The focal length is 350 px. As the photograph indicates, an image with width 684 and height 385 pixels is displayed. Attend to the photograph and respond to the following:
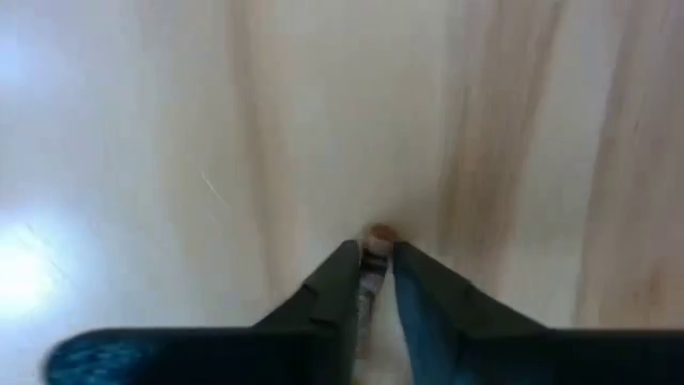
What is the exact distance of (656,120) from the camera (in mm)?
93

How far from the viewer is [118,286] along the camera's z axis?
12.1cm

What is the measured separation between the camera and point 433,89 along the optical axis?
0.094 meters

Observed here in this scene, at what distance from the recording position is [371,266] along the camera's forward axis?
109 mm

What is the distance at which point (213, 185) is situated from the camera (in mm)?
107

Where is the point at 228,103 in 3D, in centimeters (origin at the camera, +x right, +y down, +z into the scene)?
(-3.4, -2.7, 9.9)

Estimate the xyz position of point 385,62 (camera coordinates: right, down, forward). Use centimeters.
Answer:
(1.1, -3.6, 9.3)

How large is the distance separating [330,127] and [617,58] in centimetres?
7.7

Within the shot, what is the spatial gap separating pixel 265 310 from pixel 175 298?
0.032m

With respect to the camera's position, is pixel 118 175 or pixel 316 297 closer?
pixel 316 297

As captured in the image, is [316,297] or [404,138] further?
[404,138]

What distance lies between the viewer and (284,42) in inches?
3.67

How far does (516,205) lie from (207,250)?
0.323 ft

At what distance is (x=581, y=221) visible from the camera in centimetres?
10.3

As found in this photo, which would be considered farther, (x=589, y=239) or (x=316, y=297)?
(x=589, y=239)

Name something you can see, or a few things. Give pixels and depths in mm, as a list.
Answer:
- crayon (376, 237): 106 mm

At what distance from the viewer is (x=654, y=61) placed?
0.088 metres

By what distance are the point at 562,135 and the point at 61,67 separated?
0.473 feet
